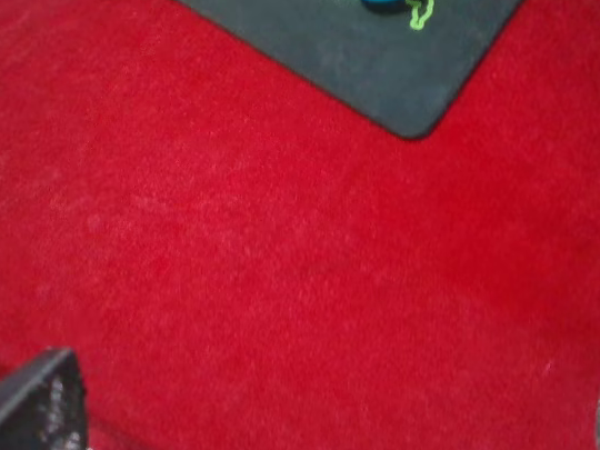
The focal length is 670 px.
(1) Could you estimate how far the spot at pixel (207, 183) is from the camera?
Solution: approximately 46.6 cm
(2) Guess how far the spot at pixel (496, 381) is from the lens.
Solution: approximately 40.8 cm
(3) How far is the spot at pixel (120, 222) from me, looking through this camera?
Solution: approximately 46.6 cm
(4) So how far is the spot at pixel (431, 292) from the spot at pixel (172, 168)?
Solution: approximately 19.8 cm
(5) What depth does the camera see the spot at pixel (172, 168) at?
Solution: approximately 47.2 cm
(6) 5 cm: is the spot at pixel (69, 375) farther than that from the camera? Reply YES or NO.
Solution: YES
